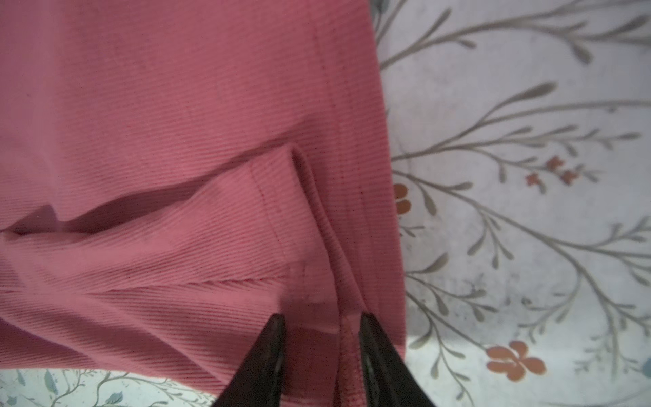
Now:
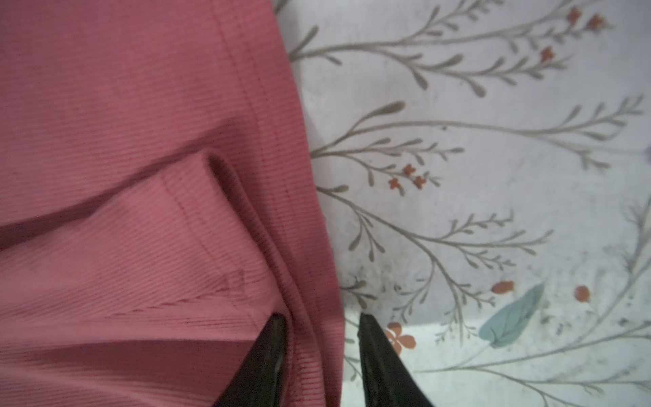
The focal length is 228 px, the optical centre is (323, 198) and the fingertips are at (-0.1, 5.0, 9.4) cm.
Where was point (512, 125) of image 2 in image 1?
out of view
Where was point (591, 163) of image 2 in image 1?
out of view
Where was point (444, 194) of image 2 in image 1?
[603, 192]
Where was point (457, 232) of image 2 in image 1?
[621, 239]
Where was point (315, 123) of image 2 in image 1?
[438, 115]
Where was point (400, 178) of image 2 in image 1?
[542, 173]
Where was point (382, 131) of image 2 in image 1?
[523, 119]
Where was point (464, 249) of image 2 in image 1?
[629, 261]
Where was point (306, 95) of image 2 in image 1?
[429, 85]
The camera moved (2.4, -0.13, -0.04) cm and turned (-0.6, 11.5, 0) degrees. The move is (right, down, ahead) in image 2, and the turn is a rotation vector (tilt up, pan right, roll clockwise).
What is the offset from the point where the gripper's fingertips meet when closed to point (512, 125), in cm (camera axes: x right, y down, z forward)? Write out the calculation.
Match in image 1: out of view, so can't triangulate
Depth by eye ≈ 7.4 cm
Right of the camera ≈ 6.2 cm
Down from the camera ≈ -2.2 cm
From the fingertips = (right, down, depth) - fingertips = (6.2, -2.2, 7.4) - (-0.1, 5.0, 9.4) = (6.3, -7.2, -2.0) cm
Between the fingers? no
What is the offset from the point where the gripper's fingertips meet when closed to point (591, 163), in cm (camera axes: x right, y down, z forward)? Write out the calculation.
Match in image 1: out of view, so can't triangulate
Depth by eye ≈ 7.7 cm
Right of the camera = (x - centre x) · depth / focal length = (591 - 323) · 7.7 / 228 = 9.1 cm
Down from the camera = (y - centre y) · depth / focal length = (163 - 198) · 7.7 / 228 = -1.2 cm
From the fingertips = (right, down, depth) - fingertips = (9.1, -1.2, 7.7) - (-0.1, 5.0, 9.4) = (9.2, -6.2, -1.7) cm
Between the fingers? no
